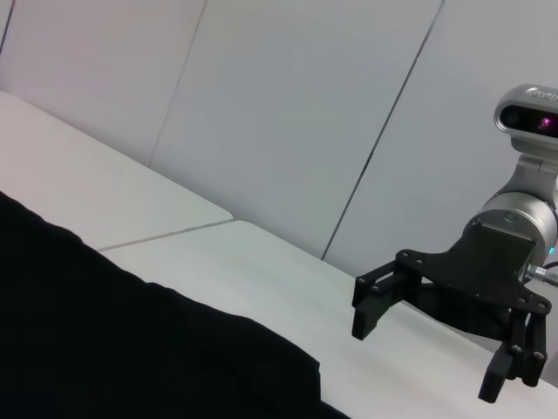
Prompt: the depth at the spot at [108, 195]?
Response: 78.6cm.

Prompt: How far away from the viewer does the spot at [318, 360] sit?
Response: 56.9cm.

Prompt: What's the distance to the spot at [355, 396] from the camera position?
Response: 53.2cm.

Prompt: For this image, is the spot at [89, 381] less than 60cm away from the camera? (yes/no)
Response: Yes.

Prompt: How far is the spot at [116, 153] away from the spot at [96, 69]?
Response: 17.0cm.

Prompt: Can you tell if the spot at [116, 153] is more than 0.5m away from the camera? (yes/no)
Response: Yes.

